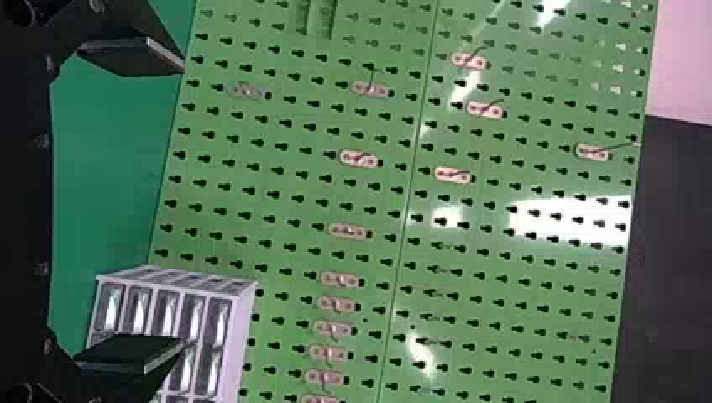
The point at column 697, row 240 is at a depth of 877 mm.
Measured from the camera, the point at column 472, row 277 is 758 mm away.
The distance from the camera to the point at column 687, row 39 is 936 mm.
Looking through the camera, the point at column 544, row 182 is about 775 mm away.
The z-distance from the camera to the point at column 499, row 187 is 769 mm.
